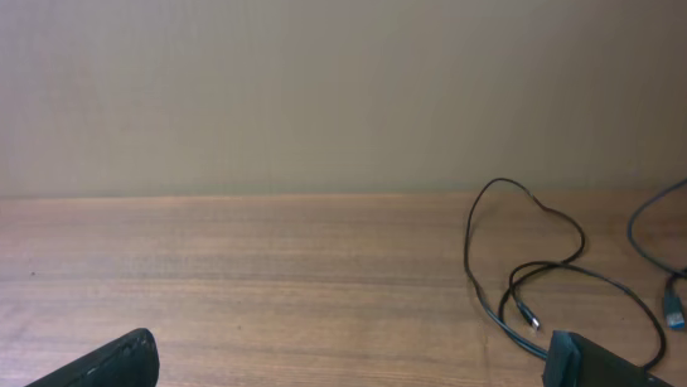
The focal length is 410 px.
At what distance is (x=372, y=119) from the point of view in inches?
23.59

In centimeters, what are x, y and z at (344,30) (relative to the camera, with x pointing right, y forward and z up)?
(0.2, 55.3, 21.9)

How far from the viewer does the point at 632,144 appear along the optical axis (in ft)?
1.830

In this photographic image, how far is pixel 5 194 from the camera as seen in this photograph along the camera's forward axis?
755 millimetres

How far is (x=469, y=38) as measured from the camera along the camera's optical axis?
1.751 ft

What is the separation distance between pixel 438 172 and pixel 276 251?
0.899ft

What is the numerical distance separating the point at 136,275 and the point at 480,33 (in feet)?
1.707

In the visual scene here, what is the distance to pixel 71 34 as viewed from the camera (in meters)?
0.612

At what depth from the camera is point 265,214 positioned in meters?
0.596

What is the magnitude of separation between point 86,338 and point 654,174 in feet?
2.403

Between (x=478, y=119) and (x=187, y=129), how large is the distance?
0.442 m

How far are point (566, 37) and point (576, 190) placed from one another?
0.698 ft

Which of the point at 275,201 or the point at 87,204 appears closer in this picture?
the point at 275,201

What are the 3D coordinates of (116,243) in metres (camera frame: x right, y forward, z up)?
(-0.304, 0.555, -0.068)

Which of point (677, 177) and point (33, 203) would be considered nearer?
point (677, 177)

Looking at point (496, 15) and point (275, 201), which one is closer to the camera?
point (496, 15)

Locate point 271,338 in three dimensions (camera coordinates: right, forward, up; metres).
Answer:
(-0.064, 0.365, -0.130)

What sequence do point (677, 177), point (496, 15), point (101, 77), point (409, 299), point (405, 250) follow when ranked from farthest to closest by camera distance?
point (101, 77) > point (677, 177) > point (496, 15) > point (405, 250) > point (409, 299)

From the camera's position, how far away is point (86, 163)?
70.4cm

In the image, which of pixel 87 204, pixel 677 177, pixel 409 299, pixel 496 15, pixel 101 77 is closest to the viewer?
pixel 409 299

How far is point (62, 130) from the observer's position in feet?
2.241

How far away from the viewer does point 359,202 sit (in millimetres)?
604

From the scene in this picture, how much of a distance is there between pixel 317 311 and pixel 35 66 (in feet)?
1.958
